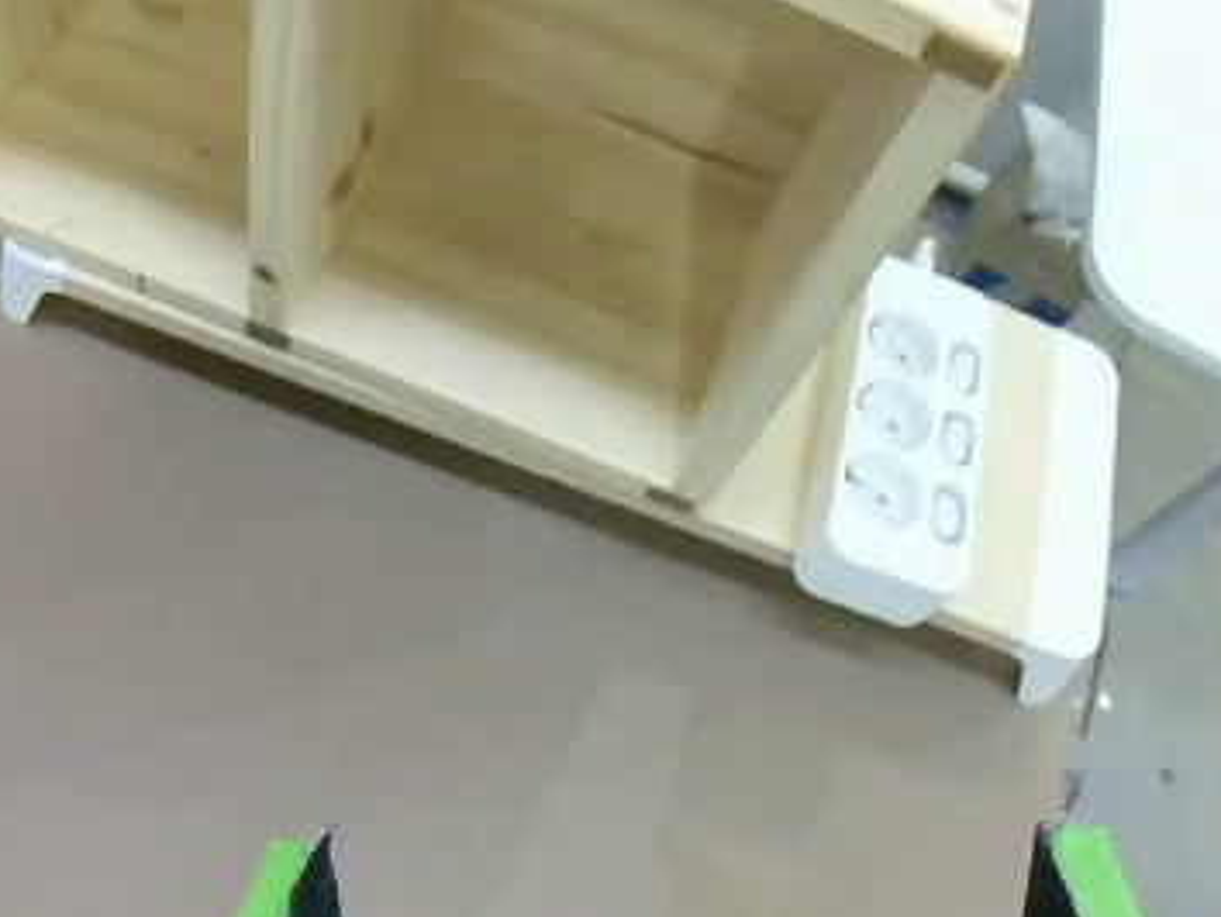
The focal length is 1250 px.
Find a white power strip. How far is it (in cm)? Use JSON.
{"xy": [895, 508], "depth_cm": 53.5}
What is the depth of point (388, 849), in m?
0.501
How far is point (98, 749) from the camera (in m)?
0.483
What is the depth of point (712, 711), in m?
0.570
